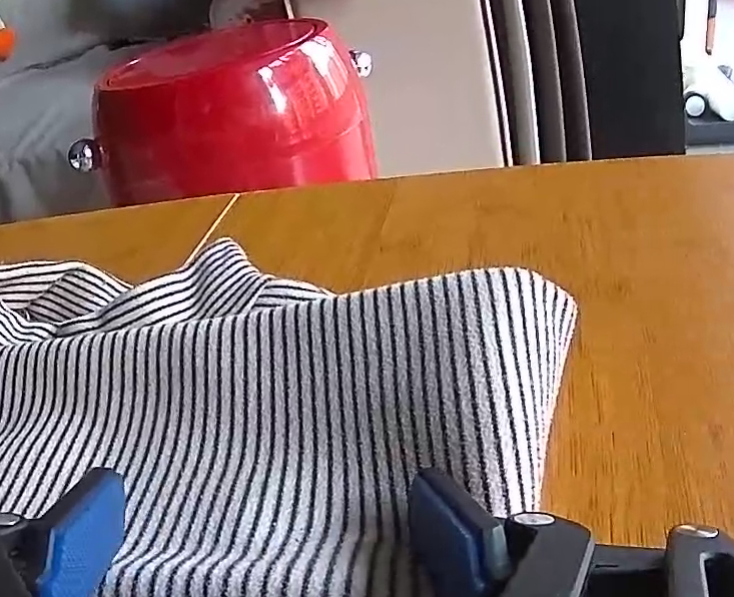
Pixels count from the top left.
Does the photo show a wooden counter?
Yes
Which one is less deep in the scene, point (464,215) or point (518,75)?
That's point (464,215).
